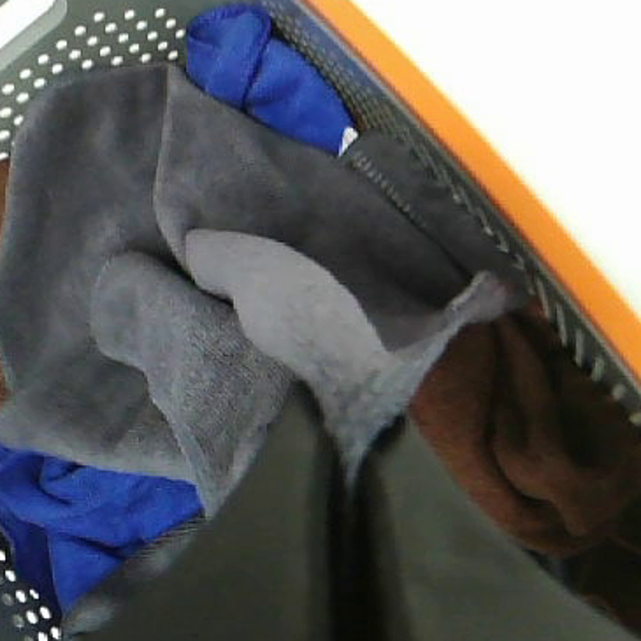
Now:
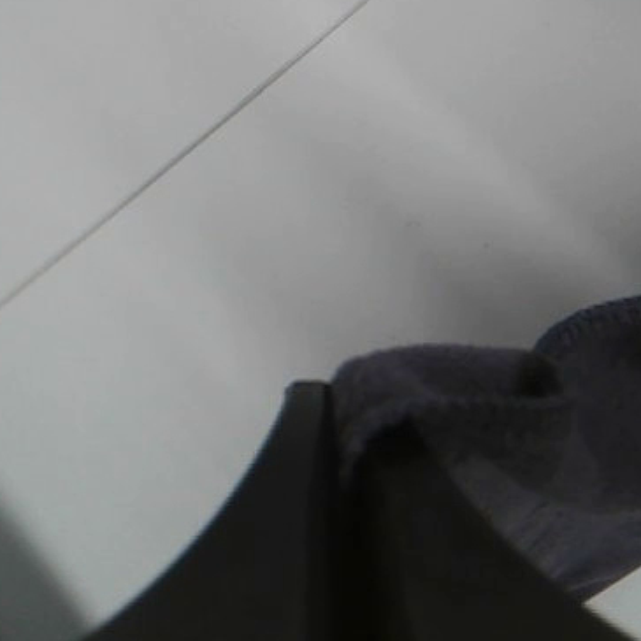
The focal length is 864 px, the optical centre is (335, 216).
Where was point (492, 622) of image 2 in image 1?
on the gripper
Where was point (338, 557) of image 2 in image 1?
on the gripper
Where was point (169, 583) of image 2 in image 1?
on the gripper
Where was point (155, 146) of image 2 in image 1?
out of view
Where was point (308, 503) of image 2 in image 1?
on the gripper
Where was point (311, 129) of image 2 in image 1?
out of view
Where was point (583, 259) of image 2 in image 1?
out of view
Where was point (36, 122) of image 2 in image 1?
out of view
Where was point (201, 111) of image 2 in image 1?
out of view
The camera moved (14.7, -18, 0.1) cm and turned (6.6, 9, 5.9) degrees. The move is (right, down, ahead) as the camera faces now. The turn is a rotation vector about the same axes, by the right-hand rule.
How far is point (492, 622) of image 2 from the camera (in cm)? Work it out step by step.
Match in image 1: it moves with the camera, so can't triangulate
Estimated depth ≈ 6.5 cm
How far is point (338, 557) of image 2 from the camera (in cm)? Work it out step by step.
Match in image 1: it moves with the camera, so can't triangulate
Estimated depth ≈ 10.3 cm
